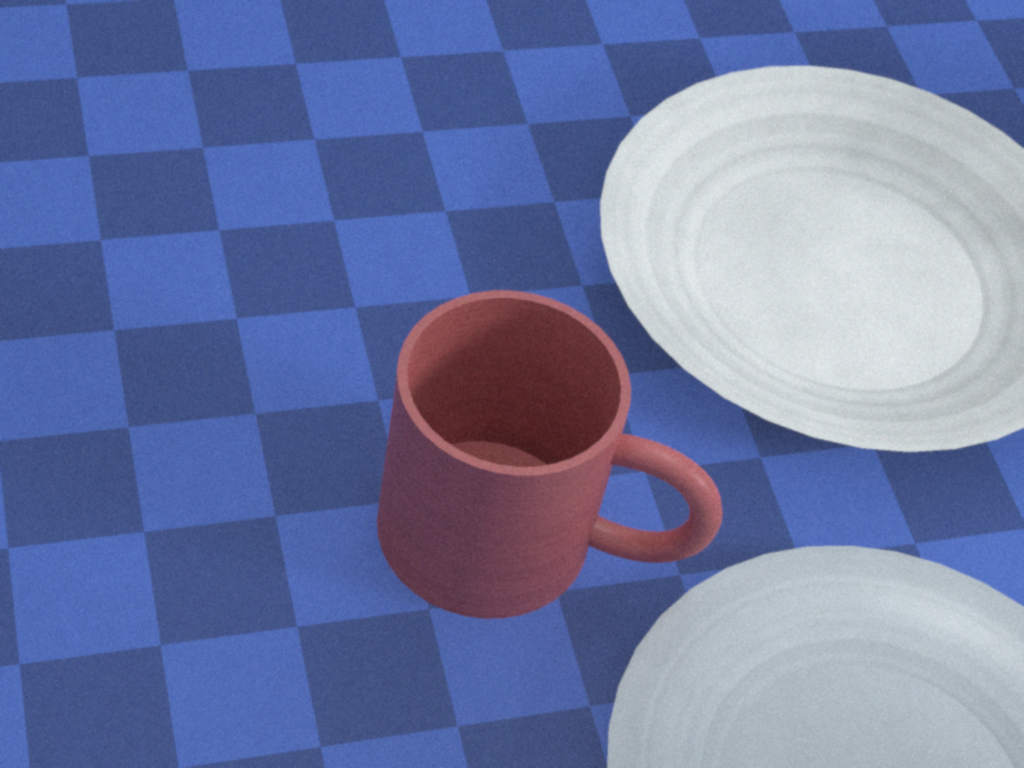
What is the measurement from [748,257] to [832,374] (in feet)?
0.194

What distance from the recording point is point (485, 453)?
649 millimetres

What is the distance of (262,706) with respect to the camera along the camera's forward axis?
58.5cm

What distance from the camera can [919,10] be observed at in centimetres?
83.1

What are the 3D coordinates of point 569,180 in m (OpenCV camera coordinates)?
(0.022, -0.077, 0.740)

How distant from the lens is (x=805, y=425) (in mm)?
652

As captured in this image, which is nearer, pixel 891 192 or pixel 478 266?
pixel 478 266

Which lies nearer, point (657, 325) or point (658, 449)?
point (658, 449)

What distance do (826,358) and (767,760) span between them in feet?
0.542

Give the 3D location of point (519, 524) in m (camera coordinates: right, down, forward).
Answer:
(0.002, 0.041, 0.574)

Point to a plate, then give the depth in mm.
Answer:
(829,254), 728 mm

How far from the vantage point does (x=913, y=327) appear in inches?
27.98

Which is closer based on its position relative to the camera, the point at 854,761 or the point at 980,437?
the point at 854,761

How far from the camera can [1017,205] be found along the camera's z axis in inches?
29.20

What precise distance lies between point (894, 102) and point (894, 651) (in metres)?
0.244

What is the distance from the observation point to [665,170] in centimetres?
72.9

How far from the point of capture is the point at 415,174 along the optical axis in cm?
73.1

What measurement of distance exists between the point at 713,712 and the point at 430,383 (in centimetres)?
13.4
